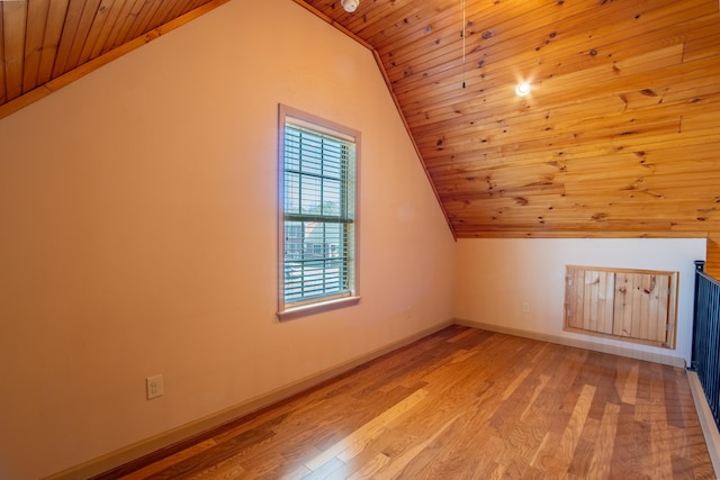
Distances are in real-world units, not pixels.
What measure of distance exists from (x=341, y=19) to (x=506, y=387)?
3.33 meters

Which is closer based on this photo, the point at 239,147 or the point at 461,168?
the point at 239,147

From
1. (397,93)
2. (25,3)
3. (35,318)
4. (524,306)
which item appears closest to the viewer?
(25,3)

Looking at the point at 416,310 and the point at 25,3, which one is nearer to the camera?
the point at 25,3

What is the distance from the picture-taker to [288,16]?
245cm

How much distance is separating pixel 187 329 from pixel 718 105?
3.77 metres

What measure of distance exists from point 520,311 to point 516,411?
77.7 inches

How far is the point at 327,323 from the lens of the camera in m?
2.77

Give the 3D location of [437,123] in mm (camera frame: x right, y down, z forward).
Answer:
(793, -1204, 3385)

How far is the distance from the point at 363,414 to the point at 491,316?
2.63 metres

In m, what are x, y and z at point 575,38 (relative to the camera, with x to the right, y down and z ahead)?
(1.54, -1.44, 2.35)

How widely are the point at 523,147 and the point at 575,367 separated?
212 centimetres

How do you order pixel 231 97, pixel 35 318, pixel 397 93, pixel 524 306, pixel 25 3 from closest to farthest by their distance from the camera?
pixel 25 3 → pixel 35 318 → pixel 231 97 → pixel 397 93 → pixel 524 306

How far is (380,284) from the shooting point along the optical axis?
10.8ft

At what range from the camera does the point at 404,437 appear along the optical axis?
6.57ft

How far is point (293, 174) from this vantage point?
2518 mm

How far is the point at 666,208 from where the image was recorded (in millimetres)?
2936

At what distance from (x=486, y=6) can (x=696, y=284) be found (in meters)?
3.03

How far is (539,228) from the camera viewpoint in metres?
3.78

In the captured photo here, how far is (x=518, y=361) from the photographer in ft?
10.6

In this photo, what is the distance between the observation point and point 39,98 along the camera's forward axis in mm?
1471

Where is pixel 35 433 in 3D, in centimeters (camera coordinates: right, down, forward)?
(-148, 88, 150)
